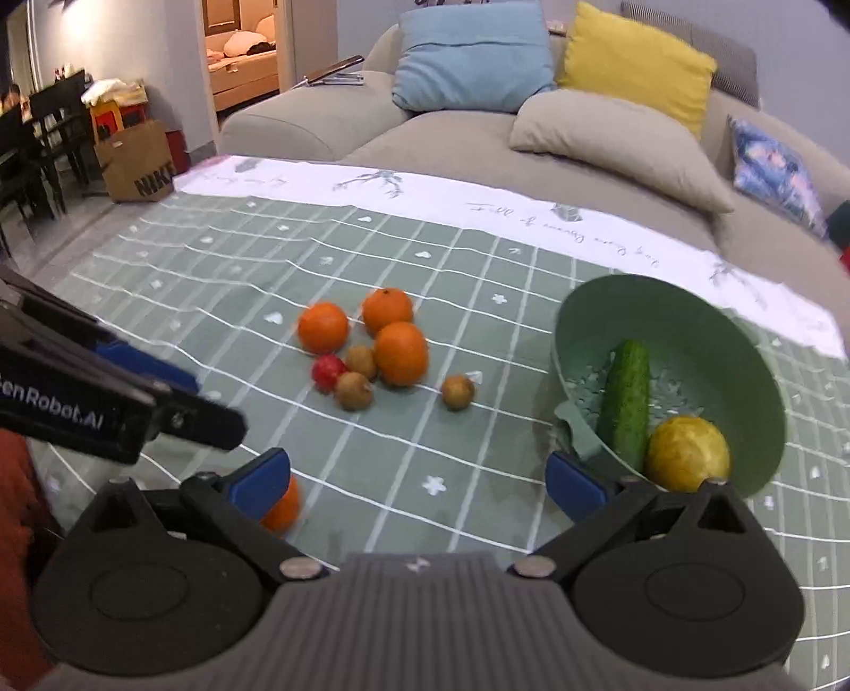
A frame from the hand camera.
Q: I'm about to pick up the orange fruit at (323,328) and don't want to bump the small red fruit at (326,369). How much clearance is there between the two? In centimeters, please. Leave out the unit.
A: 1.8
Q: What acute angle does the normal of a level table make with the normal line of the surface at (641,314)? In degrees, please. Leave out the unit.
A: 73
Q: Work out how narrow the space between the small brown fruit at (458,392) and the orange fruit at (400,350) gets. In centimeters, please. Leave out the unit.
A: 1.5
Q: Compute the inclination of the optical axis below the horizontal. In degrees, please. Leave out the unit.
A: 46
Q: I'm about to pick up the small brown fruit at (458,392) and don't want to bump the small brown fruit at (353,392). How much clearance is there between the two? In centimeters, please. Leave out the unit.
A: 5.0
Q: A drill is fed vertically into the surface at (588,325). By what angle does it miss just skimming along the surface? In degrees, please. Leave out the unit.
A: 17
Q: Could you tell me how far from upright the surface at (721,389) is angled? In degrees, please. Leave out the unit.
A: 15
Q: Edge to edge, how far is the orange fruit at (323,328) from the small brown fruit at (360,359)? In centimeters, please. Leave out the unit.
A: 1.9
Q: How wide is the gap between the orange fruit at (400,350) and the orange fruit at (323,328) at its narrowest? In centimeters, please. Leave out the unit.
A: 3.7
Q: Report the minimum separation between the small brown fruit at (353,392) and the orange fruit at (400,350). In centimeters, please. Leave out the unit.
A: 1.2
